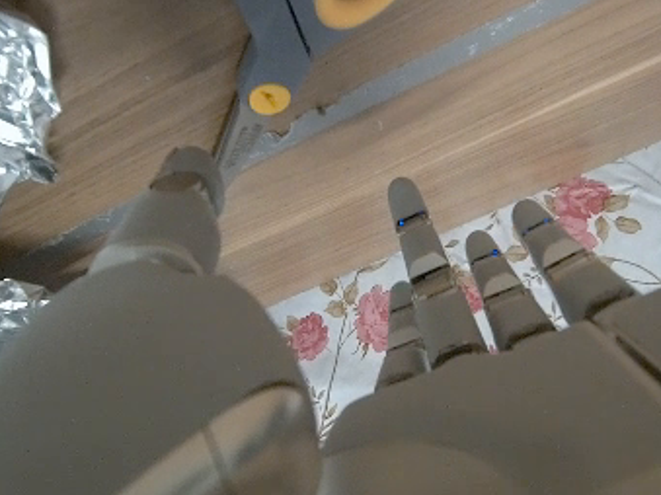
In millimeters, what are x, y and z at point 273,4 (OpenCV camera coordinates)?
(-17, -73, 147)

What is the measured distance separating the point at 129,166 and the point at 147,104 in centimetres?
4.4

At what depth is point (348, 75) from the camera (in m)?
0.20

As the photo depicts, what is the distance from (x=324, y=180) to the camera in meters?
0.29

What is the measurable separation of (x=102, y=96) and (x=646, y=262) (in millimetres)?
439

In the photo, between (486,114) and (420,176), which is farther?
(420,176)

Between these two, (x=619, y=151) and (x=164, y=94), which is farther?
(x=619, y=151)

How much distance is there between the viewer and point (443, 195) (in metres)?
0.37

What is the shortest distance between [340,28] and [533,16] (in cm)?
10.5

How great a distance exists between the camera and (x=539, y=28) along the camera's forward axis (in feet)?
0.67

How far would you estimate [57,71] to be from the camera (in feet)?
0.55

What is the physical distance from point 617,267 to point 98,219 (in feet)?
1.39

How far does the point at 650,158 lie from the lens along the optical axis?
1.292ft

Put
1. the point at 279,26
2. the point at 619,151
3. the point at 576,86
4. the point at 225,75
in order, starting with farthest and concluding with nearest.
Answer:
the point at 619,151, the point at 576,86, the point at 225,75, the point at 279,26

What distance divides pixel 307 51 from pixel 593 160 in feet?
1.14

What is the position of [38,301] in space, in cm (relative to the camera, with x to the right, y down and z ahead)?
(-14.8, 2.5, 25.0)

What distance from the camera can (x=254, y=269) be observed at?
39.8 cm

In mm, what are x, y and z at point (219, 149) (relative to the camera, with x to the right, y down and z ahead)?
(-51, -43, 217)

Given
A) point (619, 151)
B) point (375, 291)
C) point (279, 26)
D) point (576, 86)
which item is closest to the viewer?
point (279, 26)

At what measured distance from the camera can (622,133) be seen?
0.35m

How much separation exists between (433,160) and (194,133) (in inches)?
6.40

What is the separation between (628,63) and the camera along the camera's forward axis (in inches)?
9.96
